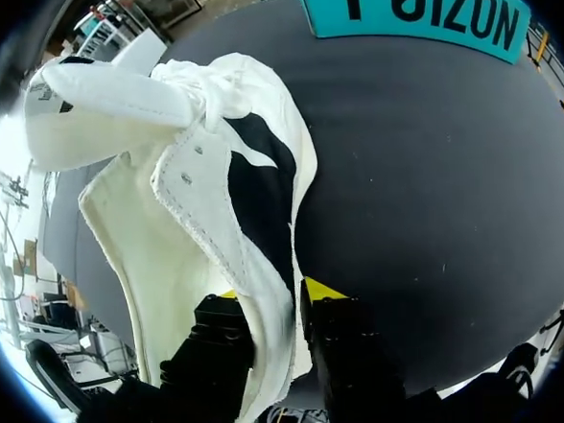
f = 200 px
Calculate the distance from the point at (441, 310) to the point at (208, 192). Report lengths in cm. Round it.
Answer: 17 centimeters.
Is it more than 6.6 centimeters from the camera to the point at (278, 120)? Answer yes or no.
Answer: Yes.
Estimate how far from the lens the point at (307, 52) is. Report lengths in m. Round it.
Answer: 0.19 meters.
